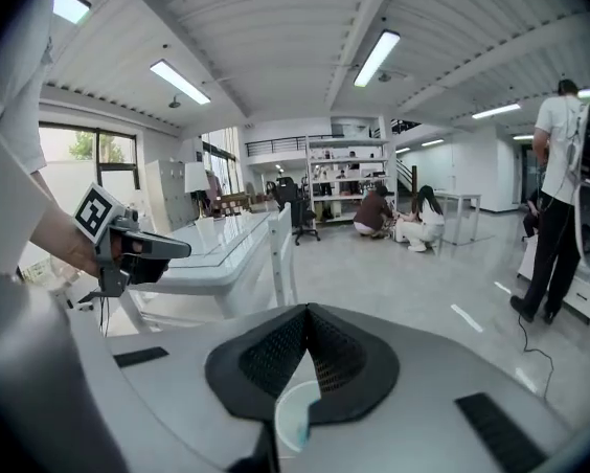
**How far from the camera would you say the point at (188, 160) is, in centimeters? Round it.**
approximately 376 centimeters

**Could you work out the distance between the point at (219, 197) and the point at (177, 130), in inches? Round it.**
approximately 88 inches

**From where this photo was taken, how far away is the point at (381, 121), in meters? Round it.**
approximately 3.06 meters

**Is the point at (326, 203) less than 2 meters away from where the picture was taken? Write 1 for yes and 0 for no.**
0

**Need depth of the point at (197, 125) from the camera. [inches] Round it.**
approximately 123 inches

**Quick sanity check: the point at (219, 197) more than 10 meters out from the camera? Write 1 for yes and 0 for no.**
0

